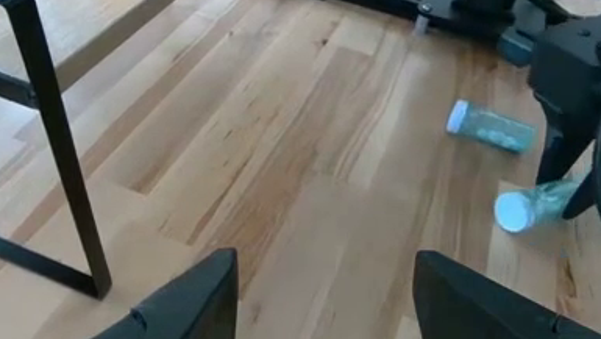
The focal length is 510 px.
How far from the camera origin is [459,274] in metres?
0.092

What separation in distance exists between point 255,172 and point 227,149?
31 millimetres

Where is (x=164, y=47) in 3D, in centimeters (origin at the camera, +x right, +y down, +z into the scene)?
(-12.4, -11.0, 46.0)

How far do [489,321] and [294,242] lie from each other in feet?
0.826

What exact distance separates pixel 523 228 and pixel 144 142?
0.276 meters

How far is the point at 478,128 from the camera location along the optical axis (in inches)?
16.03

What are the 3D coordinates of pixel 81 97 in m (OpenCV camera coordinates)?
(-0.173, -0.057, 0.398)

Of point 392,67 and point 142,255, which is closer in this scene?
point 142,255

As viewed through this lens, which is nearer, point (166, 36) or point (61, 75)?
point (61, 75)

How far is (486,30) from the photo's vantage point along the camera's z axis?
0.509 metres

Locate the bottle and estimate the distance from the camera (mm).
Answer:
(533, 203), 344 mm

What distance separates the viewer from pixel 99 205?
0.326 metres

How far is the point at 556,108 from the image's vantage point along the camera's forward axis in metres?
0.317

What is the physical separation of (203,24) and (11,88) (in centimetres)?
33.5

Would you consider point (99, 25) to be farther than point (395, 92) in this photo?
No

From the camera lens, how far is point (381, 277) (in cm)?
31.2

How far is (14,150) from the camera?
350 millimetres

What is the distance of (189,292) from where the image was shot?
81 mm
